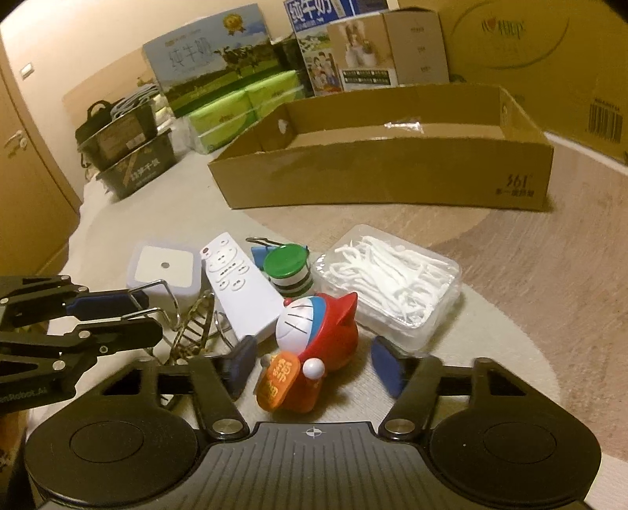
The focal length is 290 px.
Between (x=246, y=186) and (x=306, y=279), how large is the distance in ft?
0.516

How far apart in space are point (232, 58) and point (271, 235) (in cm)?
51.7

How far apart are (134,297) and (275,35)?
1981mm

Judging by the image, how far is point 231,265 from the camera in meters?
0.238

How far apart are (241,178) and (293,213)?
0.069 m

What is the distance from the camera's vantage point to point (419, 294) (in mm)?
158

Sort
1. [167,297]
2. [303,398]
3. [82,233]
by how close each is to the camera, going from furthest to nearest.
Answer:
[82,233]
[167,297]
[303,398]

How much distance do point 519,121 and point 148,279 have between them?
1.290ft

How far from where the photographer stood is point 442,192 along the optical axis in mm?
232

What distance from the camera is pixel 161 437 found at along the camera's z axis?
0.160 feet

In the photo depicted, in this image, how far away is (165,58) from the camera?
1.416 ft

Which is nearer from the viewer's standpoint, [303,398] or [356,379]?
[303,398]

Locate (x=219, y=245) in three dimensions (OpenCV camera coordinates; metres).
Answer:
(-0.089, -0.025, 0.269)

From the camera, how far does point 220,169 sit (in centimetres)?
29.4

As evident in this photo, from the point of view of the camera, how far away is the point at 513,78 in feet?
0.939

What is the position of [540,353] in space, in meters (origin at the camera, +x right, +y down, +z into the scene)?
(0.135, 0.049, 0.131)

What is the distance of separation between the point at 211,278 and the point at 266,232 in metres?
0.075

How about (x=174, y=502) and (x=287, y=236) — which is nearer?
(x=174, y=502)

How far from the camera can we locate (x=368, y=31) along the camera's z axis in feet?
1.008

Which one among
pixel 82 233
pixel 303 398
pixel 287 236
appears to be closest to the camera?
pixel 303 398

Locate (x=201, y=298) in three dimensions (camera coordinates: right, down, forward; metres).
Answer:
(-0.092, 0.022, 0.231)

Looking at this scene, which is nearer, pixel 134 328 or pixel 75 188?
pixel 134 328

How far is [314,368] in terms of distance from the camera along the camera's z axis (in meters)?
0.129
